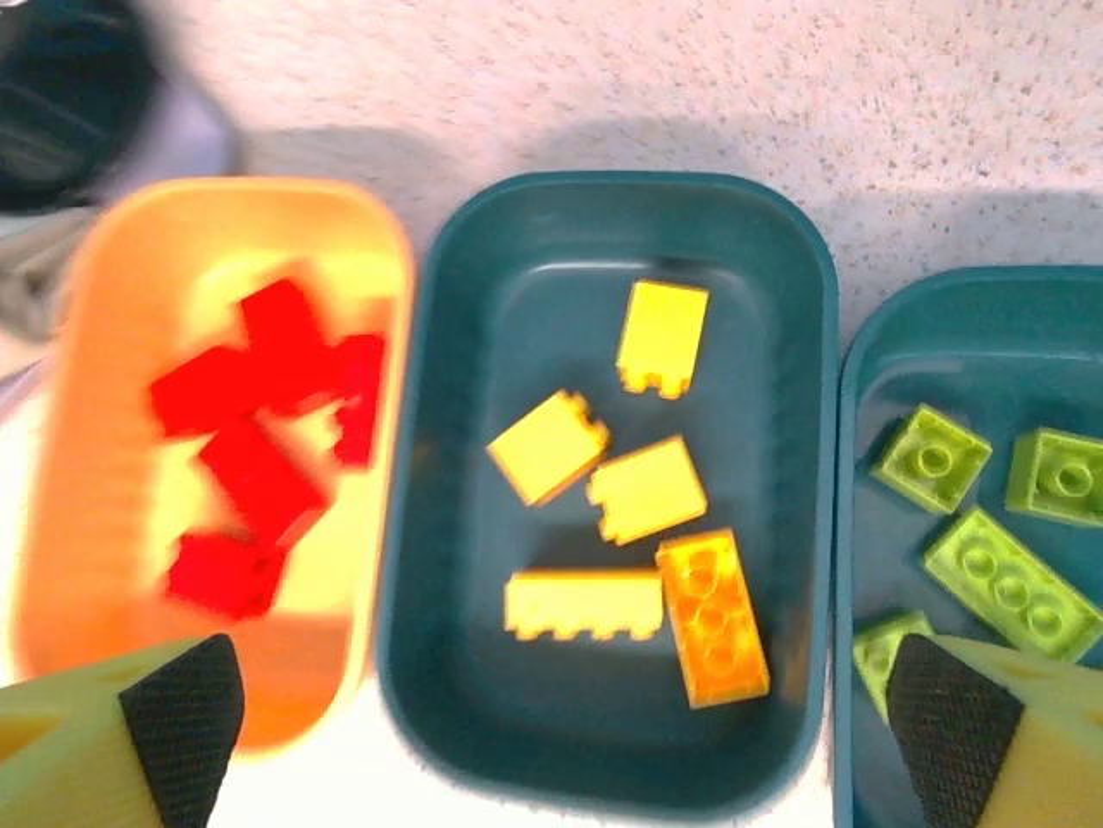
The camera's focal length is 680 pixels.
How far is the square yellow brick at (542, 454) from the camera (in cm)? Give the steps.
True size ≈ 4.3 cm
Edges: (509, 479), (589, 419)
Apparent size = √((589 - 509)² + (479 - 419)²) = 100 px
Depth = focal length × true size / apparent size = 680 × 4.3 / 100 = 29.2 cm
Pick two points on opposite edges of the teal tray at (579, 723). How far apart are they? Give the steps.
True size ≈ 16.3 cm
Edges: (394, 478), (829, 506)
Apparent size = √((829 - 394)² + (506 - 478)²) = 436 px
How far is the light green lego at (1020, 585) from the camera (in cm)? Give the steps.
True size ≈ 3.2 cm
Edges: (988, 623), (1040, 563)
Apparent size = √((1040 - 988)² + (623 - 563)²) = 79 px
Depth = focal length × true size / apparent size = 680 × 3.2 / 79 = 27.5 cm
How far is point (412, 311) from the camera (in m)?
0.278
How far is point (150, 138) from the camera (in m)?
0.380
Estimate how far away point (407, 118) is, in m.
0.367
